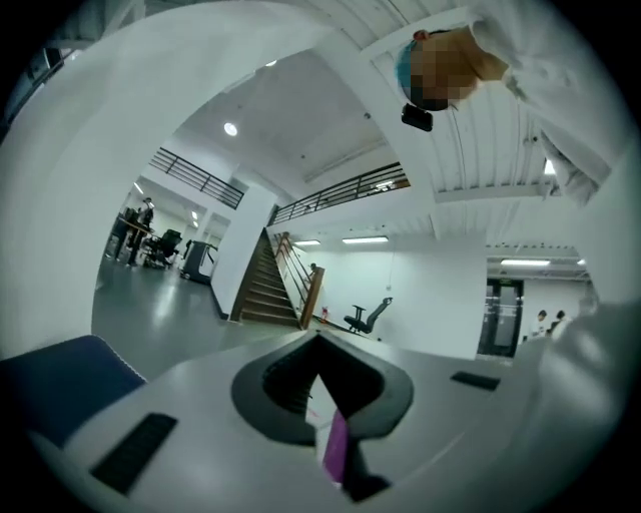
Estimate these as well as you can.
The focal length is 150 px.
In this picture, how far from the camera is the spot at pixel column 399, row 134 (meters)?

~1.144 meters

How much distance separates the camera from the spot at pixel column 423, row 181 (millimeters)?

~1541 millimeters

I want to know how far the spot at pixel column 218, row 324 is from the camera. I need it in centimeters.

~155.5 centimeters

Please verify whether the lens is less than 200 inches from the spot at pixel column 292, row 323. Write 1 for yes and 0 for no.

1

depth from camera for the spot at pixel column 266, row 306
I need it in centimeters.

~248.8 centimeters

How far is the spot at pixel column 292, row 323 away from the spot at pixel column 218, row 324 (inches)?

~53.6 inches

